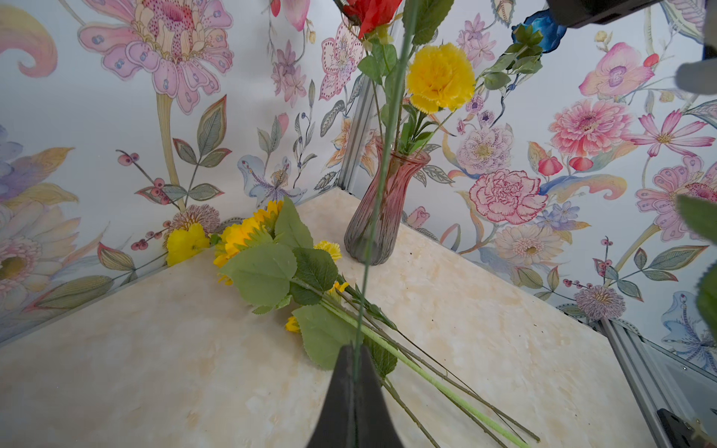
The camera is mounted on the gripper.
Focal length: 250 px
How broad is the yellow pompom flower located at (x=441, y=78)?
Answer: 6.8cm
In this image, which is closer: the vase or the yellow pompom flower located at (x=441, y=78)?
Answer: the yellow pompom flower
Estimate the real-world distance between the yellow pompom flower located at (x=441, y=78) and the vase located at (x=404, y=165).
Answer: 16.0cm
